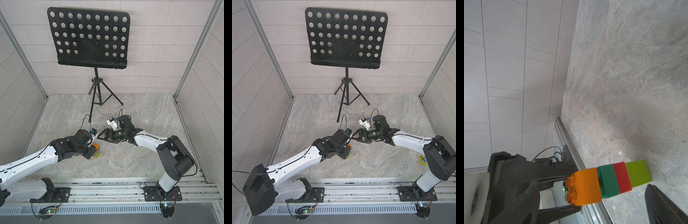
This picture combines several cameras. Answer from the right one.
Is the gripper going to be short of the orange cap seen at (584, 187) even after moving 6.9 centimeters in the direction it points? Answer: no
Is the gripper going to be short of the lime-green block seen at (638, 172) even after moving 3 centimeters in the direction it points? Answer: yes
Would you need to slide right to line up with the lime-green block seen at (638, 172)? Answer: yes
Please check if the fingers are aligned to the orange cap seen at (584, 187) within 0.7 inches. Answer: no
